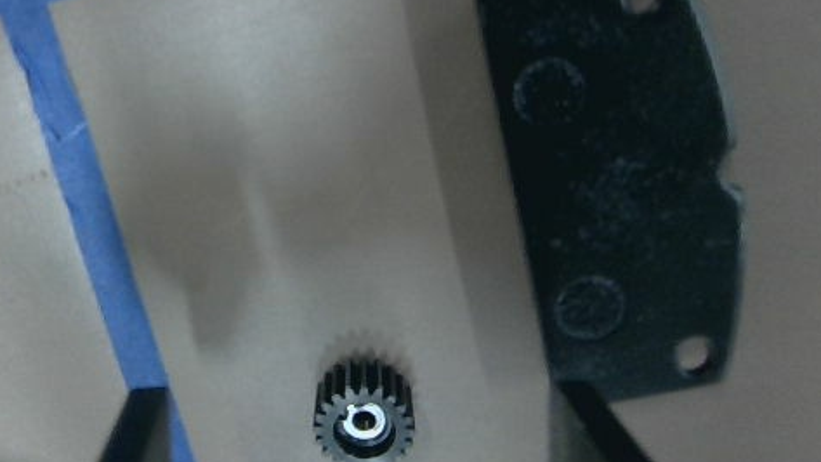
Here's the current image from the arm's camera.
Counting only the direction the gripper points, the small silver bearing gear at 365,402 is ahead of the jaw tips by 1.0 inches.
